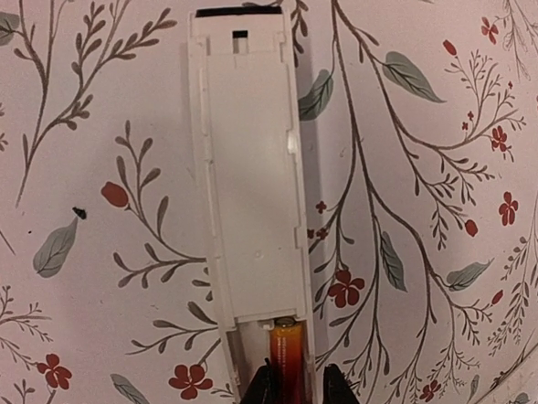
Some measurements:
Operator: Could you estimate how far the red battery located at (287,333) is from the fingertips of the gripper? A rough figure will do.
Robot: 0.02m.
